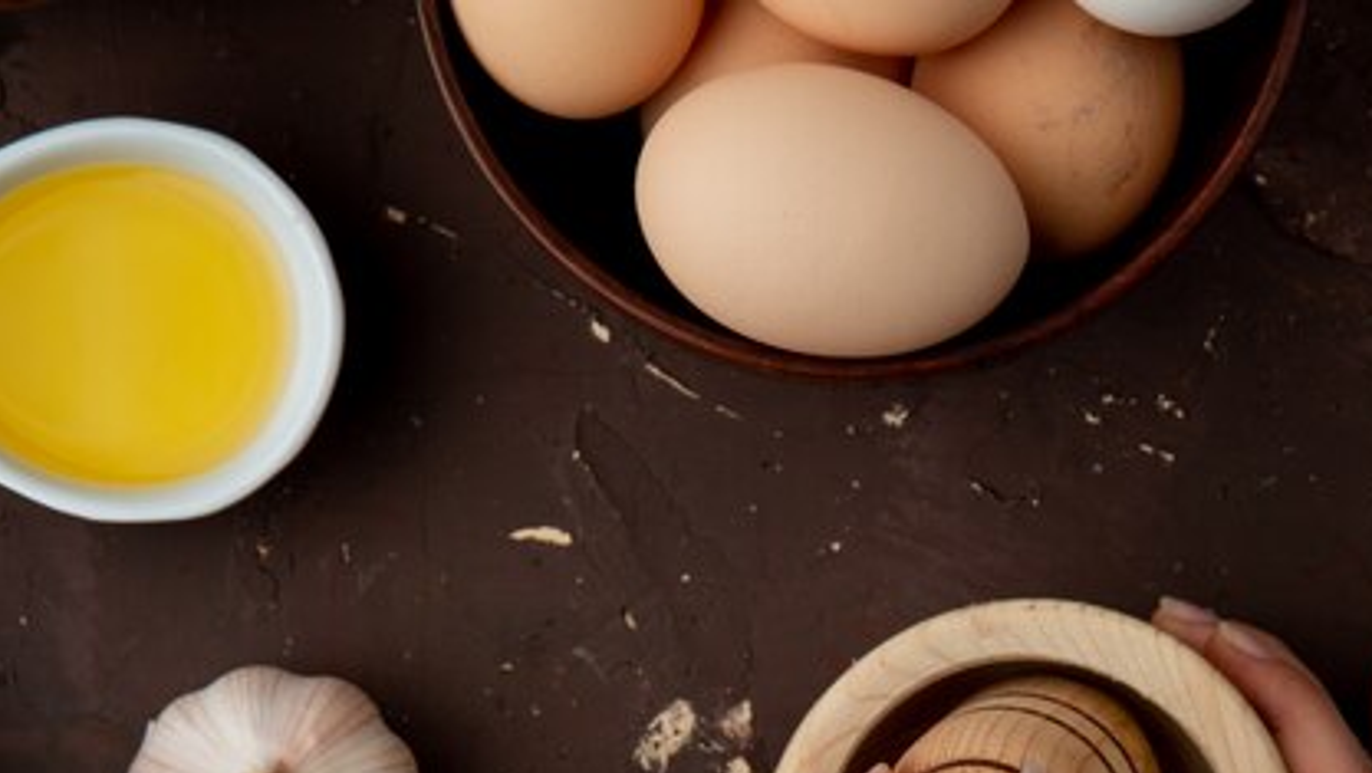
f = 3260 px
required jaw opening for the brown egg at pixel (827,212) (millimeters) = 46
